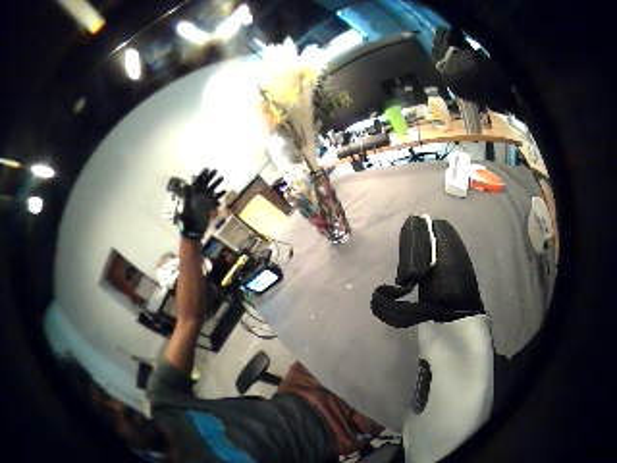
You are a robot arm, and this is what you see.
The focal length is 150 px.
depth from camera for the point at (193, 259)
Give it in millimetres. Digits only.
371
